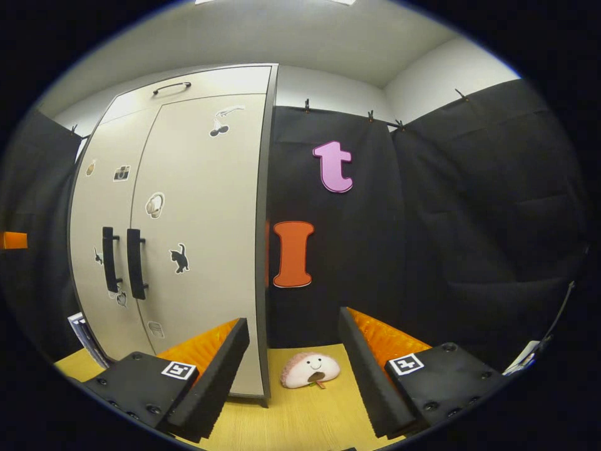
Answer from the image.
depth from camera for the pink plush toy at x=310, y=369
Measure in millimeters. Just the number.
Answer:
513
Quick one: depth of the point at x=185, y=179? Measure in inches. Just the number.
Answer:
12.8
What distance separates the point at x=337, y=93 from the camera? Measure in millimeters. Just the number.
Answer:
1371
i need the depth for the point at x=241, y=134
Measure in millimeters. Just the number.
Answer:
358
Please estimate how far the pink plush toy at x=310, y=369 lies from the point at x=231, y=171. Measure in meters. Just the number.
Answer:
0.711
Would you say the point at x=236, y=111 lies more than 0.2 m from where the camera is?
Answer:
Yes
